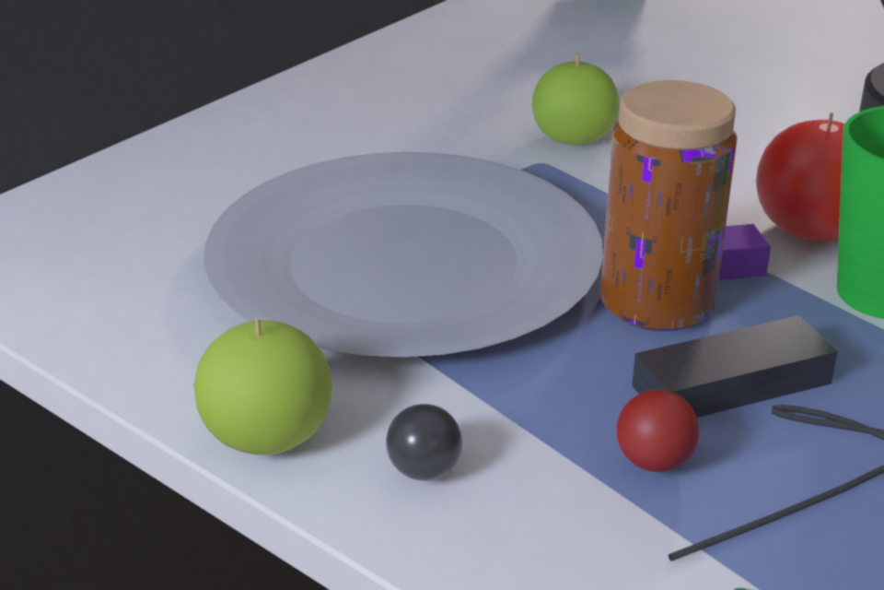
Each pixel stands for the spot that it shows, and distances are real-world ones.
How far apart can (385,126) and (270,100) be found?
107mm

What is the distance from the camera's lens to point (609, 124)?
100.7cm

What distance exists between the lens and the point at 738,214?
36.95 inches

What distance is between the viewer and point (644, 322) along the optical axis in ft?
2.65

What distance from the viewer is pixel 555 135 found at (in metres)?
1.01

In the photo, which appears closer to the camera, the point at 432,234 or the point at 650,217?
the point at 650,217

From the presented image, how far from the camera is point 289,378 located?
26.88 inches

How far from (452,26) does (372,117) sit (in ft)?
0.67

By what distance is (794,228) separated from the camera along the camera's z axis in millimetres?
885

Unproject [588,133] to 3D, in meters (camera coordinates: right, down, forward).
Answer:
(0.109, -0.120, 1.001)

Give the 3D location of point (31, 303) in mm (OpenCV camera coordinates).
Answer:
(-257, 5, 843)

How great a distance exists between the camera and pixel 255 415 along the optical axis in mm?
680

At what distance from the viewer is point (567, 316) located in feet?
2.72

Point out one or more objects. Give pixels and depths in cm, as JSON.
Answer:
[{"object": "ball", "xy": [424, 442], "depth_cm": 67.7}]

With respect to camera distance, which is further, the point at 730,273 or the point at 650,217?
the point at 730,273

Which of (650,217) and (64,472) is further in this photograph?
(64,472)

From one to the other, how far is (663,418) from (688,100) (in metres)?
0.20

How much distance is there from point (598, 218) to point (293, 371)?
322 mm
